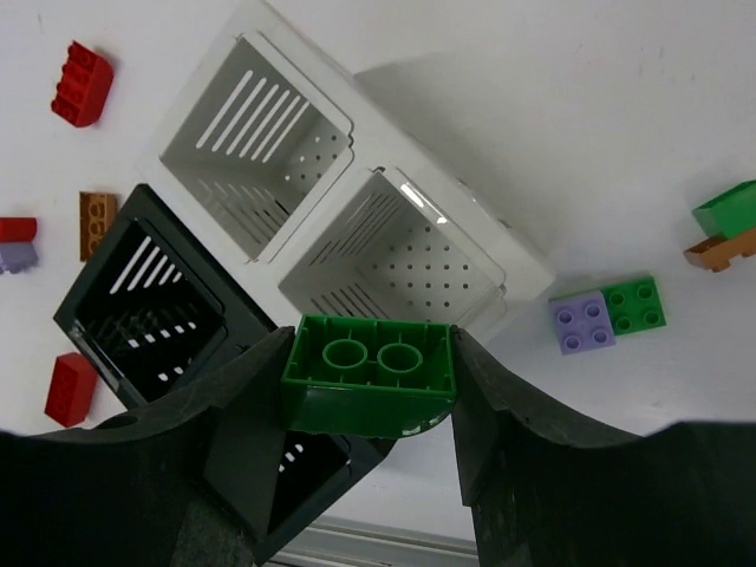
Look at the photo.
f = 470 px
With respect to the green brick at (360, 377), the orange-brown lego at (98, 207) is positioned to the left in the frame.
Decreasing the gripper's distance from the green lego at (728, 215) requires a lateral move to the right.
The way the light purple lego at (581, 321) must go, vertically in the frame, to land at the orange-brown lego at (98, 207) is up.
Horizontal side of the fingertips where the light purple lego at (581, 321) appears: right
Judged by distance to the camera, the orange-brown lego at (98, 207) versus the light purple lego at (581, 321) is farther.
